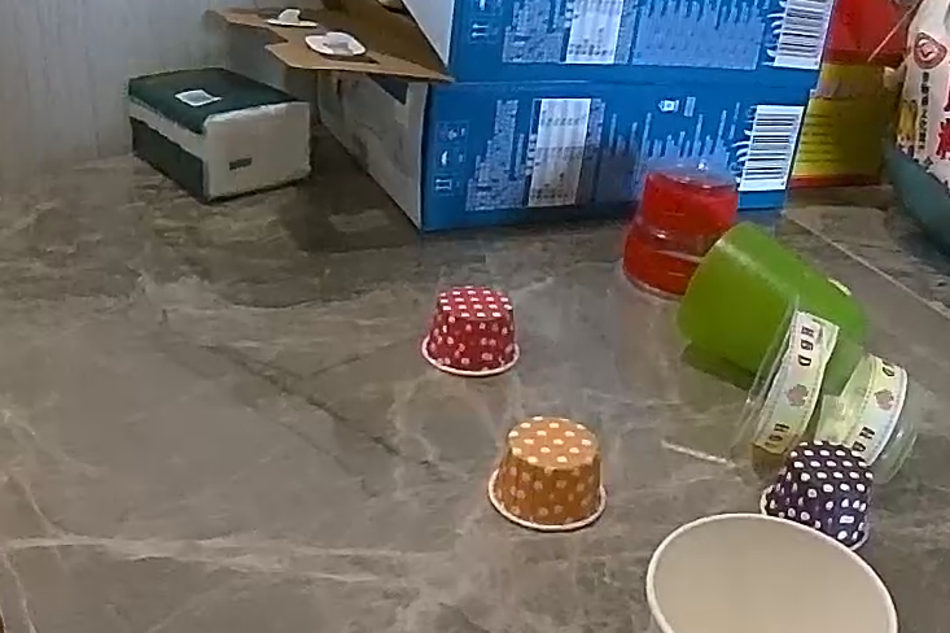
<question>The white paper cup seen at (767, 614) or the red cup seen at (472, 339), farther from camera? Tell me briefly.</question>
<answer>The red cup is the farther one.</answer>
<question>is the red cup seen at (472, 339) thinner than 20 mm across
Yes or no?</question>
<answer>No.</answer>
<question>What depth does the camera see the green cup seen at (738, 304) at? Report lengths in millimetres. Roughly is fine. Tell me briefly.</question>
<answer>Its depth is about 480 mm.</answer>
